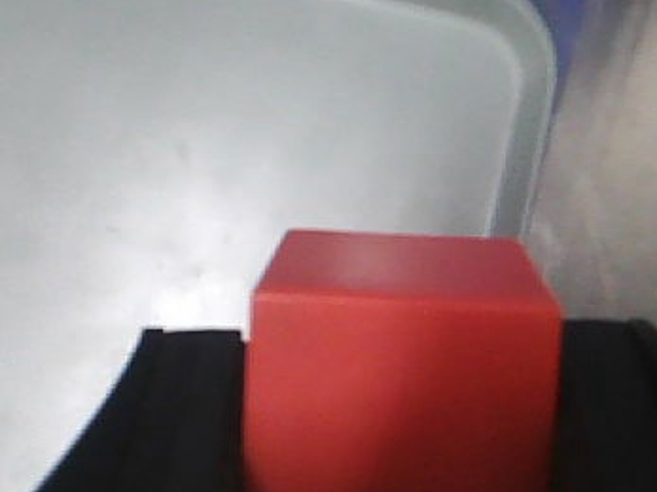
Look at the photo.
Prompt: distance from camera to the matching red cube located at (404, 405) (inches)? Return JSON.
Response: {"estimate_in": 4.2}

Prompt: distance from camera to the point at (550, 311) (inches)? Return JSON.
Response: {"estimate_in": 4.1}

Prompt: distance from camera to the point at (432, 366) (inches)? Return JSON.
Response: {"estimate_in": 4.1}

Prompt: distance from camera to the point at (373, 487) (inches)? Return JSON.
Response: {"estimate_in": 4.2}

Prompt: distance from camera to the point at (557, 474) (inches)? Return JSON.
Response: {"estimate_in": 4.2}

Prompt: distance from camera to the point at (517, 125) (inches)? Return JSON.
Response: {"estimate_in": 12.5}

